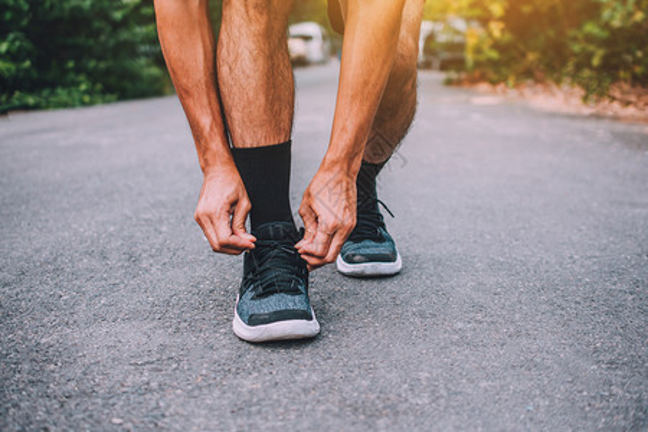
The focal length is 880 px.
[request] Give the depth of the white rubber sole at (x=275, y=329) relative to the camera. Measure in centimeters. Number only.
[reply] 107.3
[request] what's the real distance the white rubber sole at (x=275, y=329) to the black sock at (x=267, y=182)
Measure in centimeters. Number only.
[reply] 20.2
